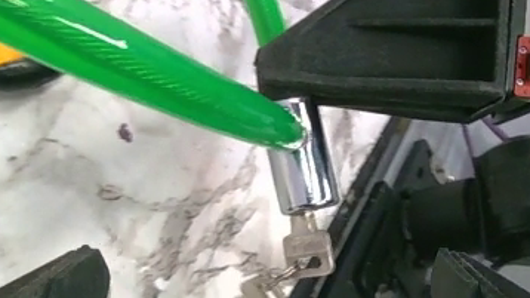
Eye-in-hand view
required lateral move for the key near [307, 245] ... Right.
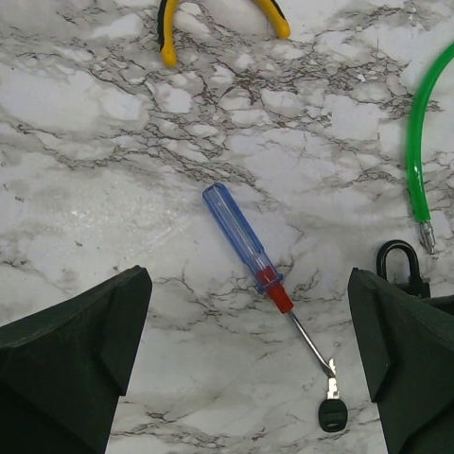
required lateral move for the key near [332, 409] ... Right.
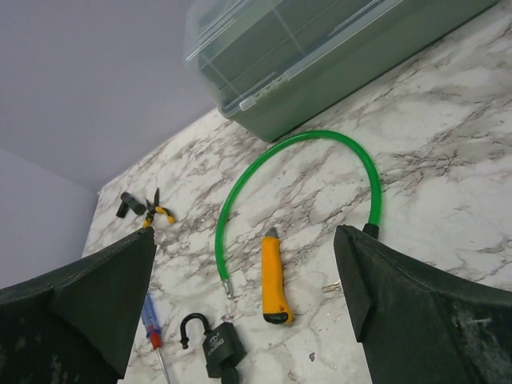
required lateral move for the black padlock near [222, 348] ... Left.
